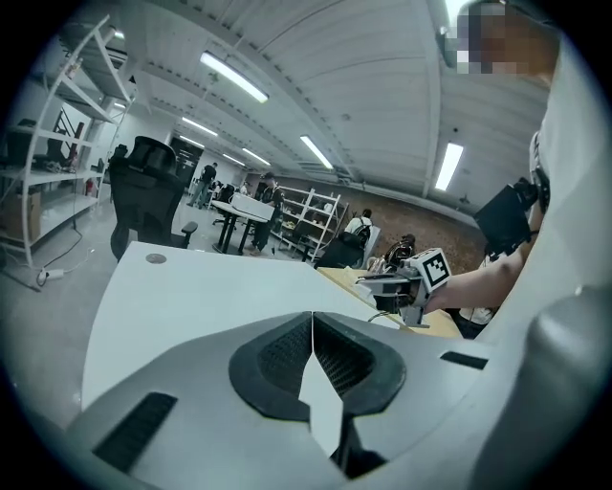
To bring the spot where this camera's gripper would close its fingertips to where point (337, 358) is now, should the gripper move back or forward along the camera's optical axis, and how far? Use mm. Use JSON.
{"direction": "back", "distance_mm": 32}

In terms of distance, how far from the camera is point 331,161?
3531mm

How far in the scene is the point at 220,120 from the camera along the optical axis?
2.960 m

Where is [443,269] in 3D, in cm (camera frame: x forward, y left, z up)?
(21.9, -25.9, -5.0)

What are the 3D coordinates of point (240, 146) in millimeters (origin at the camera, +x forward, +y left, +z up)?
(4217, 2378, 3355)

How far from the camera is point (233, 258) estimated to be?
51.4 centimetres

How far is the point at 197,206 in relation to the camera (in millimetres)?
4379

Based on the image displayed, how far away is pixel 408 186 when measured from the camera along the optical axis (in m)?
3.084

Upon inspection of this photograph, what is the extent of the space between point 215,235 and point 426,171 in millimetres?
4297

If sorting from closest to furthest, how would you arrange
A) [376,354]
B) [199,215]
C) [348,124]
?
1. [376,354]
2. [348,124]
3. [199,215]

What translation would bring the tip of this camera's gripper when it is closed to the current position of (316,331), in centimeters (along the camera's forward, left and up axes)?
(-1.1, 0.3, -1.3)

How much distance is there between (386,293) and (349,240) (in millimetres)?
1641

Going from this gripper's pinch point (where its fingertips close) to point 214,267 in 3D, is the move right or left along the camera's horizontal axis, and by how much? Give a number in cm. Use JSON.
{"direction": "left", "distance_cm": 29.8}

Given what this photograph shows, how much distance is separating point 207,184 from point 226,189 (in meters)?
1.565

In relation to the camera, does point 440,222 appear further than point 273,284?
Yes

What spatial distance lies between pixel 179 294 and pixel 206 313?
76 mm

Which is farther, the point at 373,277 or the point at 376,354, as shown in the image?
the point at 373,277

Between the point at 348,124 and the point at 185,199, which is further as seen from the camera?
the point at 185,199

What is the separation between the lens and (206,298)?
268 mm

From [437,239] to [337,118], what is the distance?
3.401m

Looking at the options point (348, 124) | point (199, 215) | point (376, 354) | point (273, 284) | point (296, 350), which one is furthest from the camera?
point (199, 215)

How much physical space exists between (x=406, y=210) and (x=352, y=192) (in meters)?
1.634

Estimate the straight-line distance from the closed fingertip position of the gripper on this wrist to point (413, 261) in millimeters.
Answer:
245

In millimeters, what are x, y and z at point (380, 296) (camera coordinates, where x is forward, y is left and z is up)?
(266, -143, -107)

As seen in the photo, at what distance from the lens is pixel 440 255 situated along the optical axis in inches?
8.90

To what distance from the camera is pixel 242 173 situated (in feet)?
16.885

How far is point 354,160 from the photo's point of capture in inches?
126.62
